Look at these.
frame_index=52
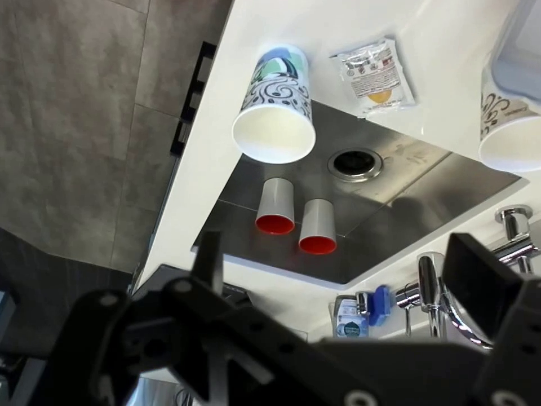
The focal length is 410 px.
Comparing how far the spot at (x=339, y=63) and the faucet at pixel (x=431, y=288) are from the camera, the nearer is the spot at (x=339, y=63).
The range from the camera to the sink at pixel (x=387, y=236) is 963mm.
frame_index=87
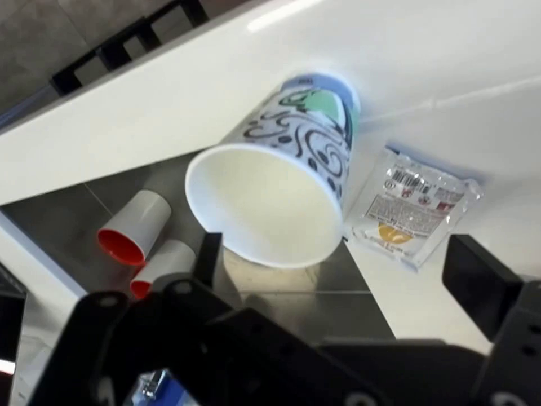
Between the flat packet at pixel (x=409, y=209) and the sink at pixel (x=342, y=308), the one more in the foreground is the flat packet.
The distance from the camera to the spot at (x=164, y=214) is 714mm.
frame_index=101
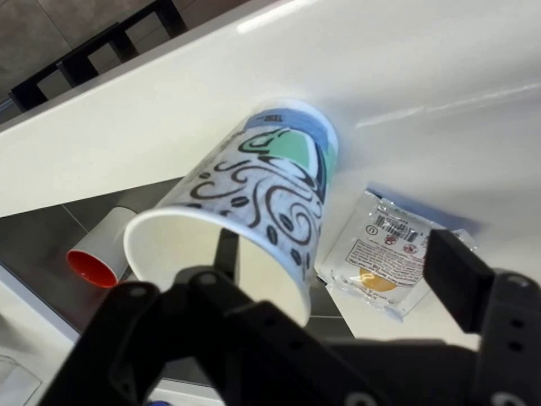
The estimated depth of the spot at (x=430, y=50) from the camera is 193mm.
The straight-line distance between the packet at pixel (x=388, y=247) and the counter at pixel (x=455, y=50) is 131mm.
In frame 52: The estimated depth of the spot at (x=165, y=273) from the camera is 1053mm.
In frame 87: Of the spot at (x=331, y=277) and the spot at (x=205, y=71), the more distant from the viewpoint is the spot at (x=331, y=277).
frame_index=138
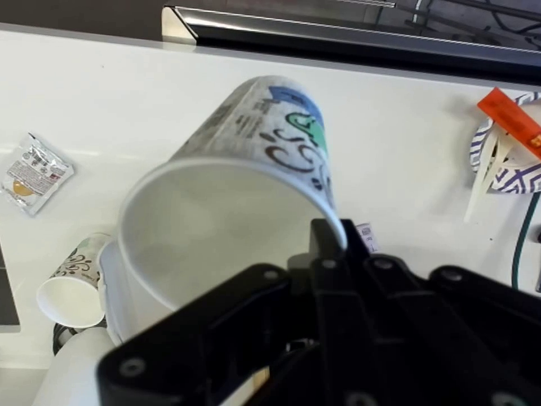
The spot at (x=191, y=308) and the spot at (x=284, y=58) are 451mm apart.
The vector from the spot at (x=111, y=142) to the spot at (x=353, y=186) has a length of 334mm.
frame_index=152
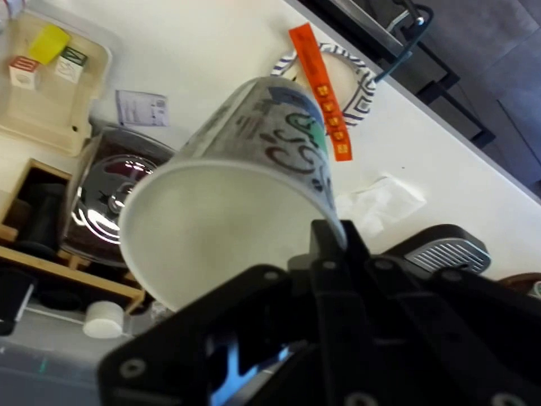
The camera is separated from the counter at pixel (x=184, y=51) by 569mm.
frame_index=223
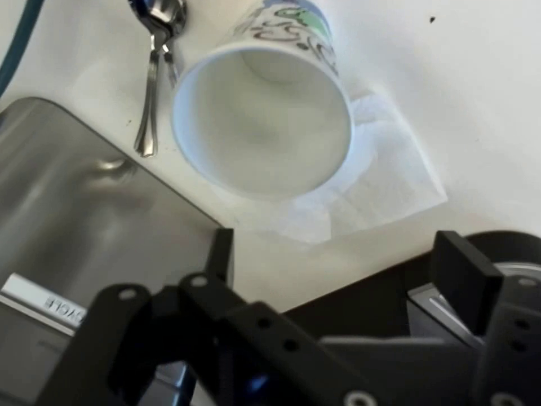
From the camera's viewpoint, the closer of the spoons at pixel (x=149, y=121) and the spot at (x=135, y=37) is the spot at (x=135, y=37).
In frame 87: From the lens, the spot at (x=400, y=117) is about 275mm away.
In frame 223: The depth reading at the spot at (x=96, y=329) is 95mm.
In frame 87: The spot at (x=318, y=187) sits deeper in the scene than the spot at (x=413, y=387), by 111mm.
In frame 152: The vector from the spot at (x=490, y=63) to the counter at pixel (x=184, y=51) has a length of 1479mm.
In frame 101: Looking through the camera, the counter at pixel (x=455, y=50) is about 190mm away.
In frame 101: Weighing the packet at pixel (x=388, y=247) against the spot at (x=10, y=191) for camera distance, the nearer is the packet at pixel (x=388, y=247).
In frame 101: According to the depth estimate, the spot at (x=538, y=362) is 82mm from the camera.
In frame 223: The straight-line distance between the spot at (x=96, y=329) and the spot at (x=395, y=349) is 69mm.
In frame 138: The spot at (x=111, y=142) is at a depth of 529mm.
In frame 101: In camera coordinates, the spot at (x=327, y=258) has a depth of 308mm.
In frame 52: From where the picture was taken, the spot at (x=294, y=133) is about 432mm away.
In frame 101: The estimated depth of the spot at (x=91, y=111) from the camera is 298mm.
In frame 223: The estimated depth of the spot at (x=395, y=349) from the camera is 95mm.
